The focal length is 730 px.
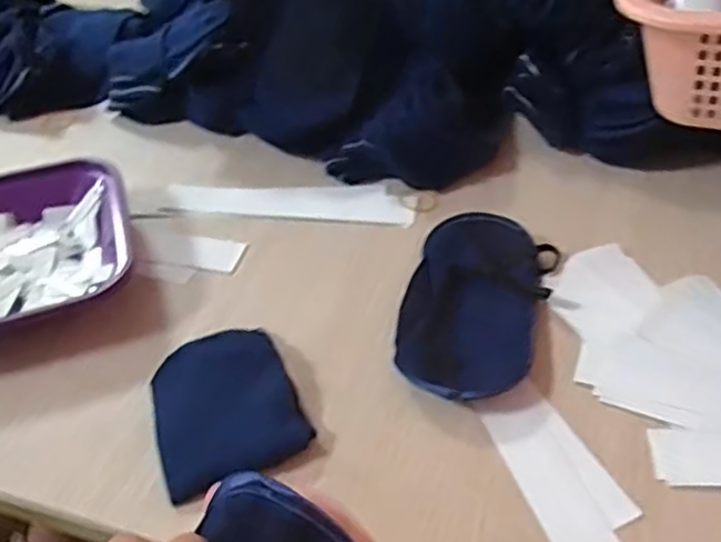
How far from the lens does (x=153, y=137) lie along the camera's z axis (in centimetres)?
72.6

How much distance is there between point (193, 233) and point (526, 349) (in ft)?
0.937

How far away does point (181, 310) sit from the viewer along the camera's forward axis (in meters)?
0.537

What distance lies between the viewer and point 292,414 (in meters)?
0.448

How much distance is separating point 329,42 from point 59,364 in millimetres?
364

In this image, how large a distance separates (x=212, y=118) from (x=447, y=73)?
23.0 cm

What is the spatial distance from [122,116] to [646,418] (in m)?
0.573

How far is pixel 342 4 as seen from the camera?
2.257 ft

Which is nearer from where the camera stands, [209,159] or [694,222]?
[694,222]

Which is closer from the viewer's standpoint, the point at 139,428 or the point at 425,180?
the point at 139,428

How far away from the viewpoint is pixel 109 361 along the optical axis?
0.505 metres

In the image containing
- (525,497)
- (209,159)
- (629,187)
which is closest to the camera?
(525,497)

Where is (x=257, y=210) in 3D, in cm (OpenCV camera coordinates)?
(-8.8, -5.2, 63.0)

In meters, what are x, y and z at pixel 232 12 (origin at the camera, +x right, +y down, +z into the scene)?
(-0.114, -0.230, 0.656)

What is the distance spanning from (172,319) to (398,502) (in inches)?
8.54

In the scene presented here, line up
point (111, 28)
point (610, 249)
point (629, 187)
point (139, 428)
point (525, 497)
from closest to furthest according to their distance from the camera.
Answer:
point (525, 497), point (139, 428), point (610, 249), point (629, 187), point (111, 28)

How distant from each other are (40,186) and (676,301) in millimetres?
513

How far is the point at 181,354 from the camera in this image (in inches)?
18.78

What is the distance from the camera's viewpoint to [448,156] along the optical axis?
0.633 metres

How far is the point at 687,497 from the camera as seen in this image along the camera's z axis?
40.8cm

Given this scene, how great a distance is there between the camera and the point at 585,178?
0.630m

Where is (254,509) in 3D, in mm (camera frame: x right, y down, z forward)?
(-36, 80, 248)

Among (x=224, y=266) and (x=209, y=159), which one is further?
(x=209, y=159)
